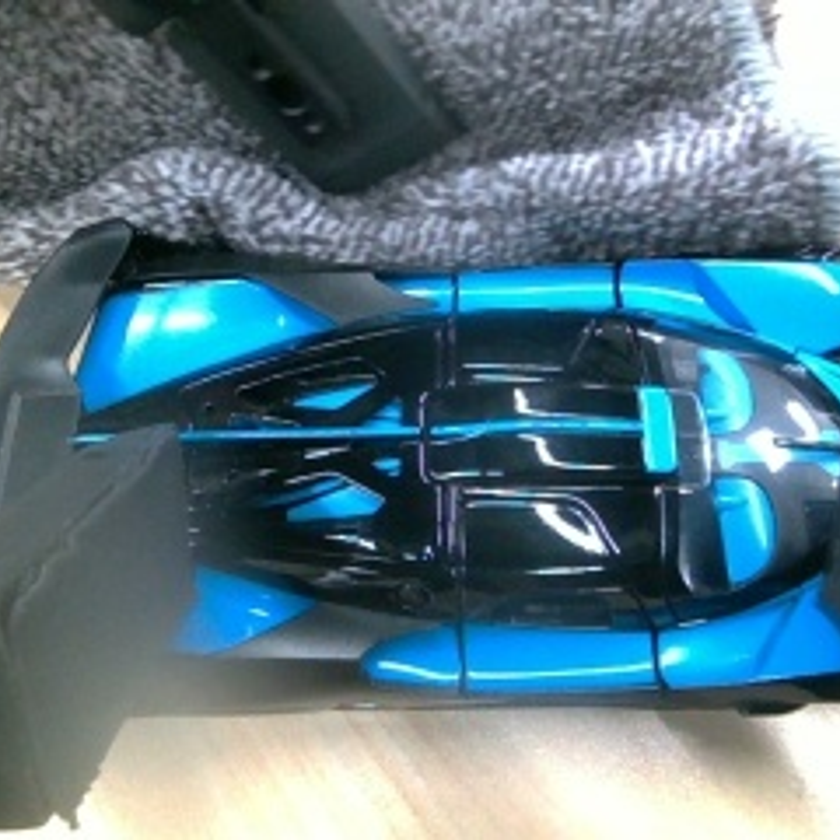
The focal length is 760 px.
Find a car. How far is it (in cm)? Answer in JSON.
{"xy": [516, 449], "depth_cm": 9.4}
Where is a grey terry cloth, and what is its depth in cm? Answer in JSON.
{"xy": [635, 148], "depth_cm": 11.3}
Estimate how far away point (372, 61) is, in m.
0.098
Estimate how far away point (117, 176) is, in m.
0.116
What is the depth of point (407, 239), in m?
0.116
